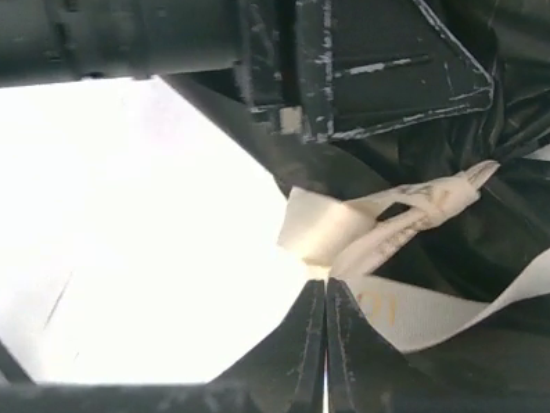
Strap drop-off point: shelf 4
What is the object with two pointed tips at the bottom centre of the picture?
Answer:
Dark gripper fingers
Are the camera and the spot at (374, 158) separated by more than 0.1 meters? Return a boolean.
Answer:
true
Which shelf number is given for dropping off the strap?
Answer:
The strap should go to shelf 4.
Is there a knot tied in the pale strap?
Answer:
Yes, there is.
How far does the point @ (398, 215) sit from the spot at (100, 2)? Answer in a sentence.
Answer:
The distance of the spot at (100, 2) from the point @ (398, 215) is about 0.145 meters.
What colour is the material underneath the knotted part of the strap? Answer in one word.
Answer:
Black
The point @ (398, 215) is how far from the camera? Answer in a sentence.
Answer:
From the viewpoint of this photo, the point @ (398, 215) is 0.241 meters away.
